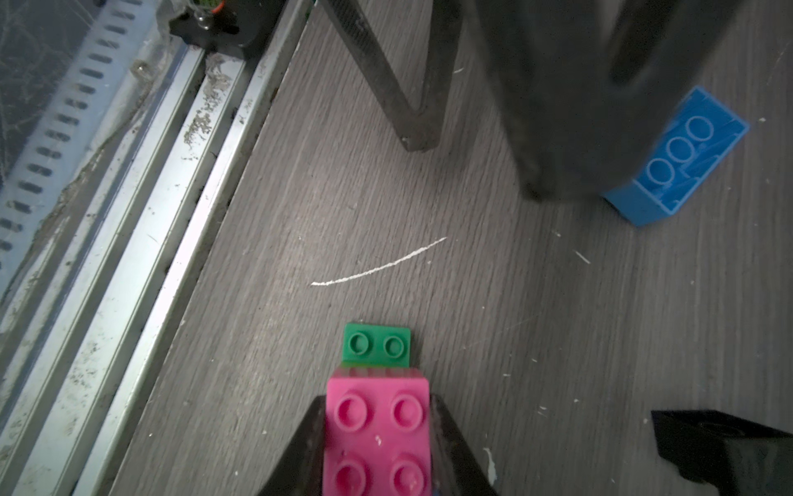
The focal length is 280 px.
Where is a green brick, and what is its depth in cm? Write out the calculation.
Pixel: (376, 345)
Endpoints: (343, 342), (410, 349)
Size in the image = sqrt((410 - 343)^2 + (349 - 342)^2) = 67 px
Actual size: about 3.0 cm
Distance from the camera = focal length * actual size / size in the image = 280 * 3.0 / 67 = 12.5 cm
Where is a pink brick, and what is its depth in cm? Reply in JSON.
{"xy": [378, 400], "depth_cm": 8.5}
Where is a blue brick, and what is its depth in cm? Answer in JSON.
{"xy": [706, 129], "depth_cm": 14.1}
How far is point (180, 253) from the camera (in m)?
0.16
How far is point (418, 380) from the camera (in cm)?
8.6
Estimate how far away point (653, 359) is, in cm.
14.1
